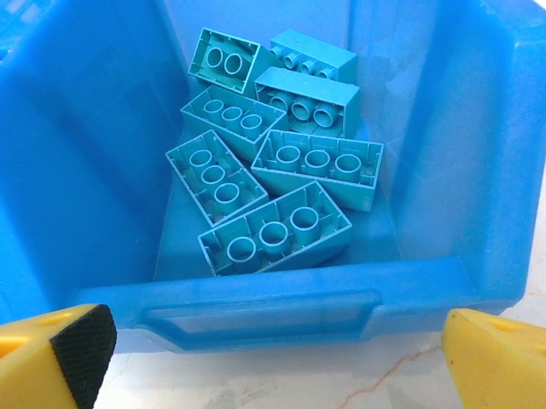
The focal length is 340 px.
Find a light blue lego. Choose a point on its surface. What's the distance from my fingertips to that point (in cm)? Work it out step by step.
Where the fingertips would meet: at (276, 324), depth ≈ 9.4 cm
Light blue lego: at (321, 106), depth ≈ 20.2 cm
Forward = object depth - fingertip depth = 20.2 - 9.4 = 10.8 cm
Right of the fingertips ≈ 2.9 cm
Down from the fingertips ≈ -9.3 cm
Distance = sqrt(forward^2 + right^2 + down^2) = sqrt(10.8^2 + 2.9^2 + (-9.3)^2) = 14.5 cm
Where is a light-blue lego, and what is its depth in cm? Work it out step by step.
Location: (293, 159)
Edges: (258, 155), (377, 178)
Apparent size = sqrt((377 - 258)^2 + (178 - 155)^2) = 121 px
Real size ≈ 6.4 cm
Depth = focal length * real size / apparent size = 340 * 6.4 / 121 = 18.0 cm
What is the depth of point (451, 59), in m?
0.10
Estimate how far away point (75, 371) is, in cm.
7.9
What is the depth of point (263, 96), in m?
0.22
